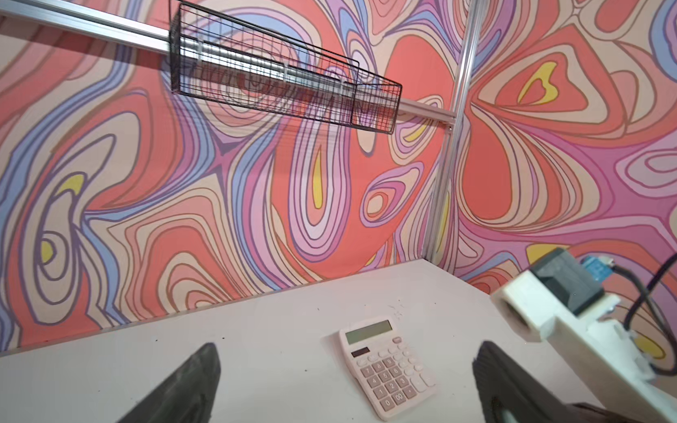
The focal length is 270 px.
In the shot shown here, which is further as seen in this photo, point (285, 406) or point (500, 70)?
point (500, 70)

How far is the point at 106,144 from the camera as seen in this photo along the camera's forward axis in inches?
17.86

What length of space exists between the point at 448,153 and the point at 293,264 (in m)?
0.600

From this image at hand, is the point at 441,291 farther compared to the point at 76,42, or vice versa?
the point at 441,291

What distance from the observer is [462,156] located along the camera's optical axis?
0.862m

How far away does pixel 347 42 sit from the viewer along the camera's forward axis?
63.4 cm

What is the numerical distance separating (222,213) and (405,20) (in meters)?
0.646

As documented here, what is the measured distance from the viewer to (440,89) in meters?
0.822

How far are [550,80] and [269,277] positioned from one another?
32.73 inches

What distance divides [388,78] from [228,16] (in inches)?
14.69

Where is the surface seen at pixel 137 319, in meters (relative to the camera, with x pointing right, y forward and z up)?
(-0.377, 0.531, -0.189)

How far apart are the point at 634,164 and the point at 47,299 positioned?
1.103m

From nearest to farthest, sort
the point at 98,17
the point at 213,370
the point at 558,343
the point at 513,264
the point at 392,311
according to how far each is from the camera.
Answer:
the point at 213,370 → the point at 558,343 → the point at 98,17 → the point at 392,311 → the point at 513,264

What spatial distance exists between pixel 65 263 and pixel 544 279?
638 mm

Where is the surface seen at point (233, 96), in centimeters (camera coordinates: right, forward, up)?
(-20.2, 53.1, 21.0)

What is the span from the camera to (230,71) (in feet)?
1.689

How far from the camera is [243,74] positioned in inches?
20.86

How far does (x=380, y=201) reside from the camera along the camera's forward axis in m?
0.807

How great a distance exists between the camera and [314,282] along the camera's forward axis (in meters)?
0.736

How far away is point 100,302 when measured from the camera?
495 millimetres

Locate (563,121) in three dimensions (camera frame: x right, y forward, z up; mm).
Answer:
(546, 635, 204)

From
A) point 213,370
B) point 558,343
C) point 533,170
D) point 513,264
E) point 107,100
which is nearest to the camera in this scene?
point 213,370

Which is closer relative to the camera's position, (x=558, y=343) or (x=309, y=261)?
(x=558, y=343)
